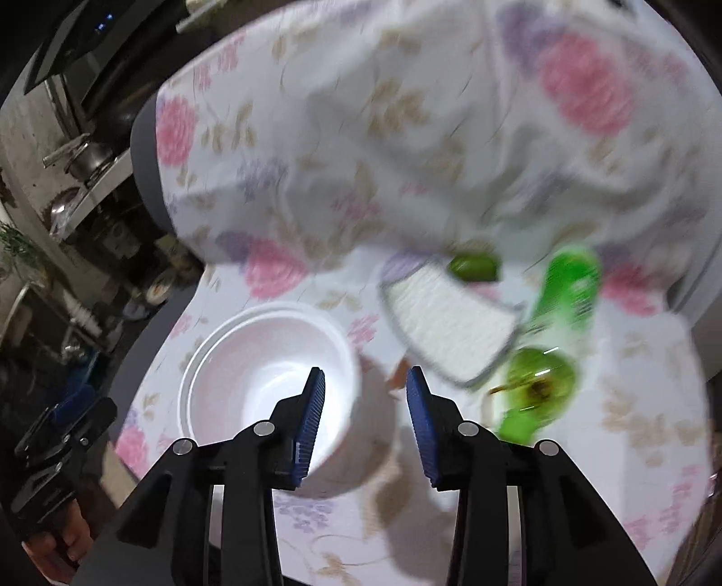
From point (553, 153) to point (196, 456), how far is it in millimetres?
321

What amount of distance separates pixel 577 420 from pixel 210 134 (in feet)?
1.636

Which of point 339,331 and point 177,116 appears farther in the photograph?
point 177,116

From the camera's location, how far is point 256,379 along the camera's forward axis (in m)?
0.245

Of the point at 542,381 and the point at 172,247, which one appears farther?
the point at 172,247

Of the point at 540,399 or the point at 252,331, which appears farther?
the point at 252,331

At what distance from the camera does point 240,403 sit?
230 millimetres

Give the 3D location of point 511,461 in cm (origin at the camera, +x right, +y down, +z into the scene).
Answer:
(4.3, 4.5, 6.3)

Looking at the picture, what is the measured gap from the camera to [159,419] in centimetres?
27.3

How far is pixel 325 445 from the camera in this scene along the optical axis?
0.190 metres

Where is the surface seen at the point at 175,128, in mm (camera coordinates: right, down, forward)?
(-264, -251, 263)

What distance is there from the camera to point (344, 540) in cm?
16.1

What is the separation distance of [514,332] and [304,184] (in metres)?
0.267

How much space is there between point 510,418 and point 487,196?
208 mm

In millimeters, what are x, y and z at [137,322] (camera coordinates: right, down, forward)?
(-1303, 89, 1212)

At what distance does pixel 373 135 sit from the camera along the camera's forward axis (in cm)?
22.6

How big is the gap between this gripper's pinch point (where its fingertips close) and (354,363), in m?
0.054

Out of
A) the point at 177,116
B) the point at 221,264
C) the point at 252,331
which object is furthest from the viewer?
the point at 221,264

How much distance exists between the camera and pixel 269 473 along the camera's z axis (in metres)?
0.063

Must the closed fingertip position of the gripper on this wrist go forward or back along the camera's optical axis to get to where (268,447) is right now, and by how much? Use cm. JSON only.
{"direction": "back", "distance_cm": 5.9}

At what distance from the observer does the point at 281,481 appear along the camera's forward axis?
0.063 metres

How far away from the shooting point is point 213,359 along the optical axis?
8.61 inches

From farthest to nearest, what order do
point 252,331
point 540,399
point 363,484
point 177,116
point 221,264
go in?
point 221,264 > point 177,116 > point 252,331 > point 363,484 > point 540,399

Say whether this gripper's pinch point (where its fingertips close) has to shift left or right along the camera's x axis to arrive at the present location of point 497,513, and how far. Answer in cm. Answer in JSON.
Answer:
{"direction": "right", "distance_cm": 2.8}

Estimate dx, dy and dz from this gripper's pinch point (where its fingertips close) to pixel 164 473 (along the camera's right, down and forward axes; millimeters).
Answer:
(-55, 9, -78)

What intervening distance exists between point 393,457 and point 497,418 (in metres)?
0.093

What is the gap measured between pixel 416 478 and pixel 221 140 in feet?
1.311
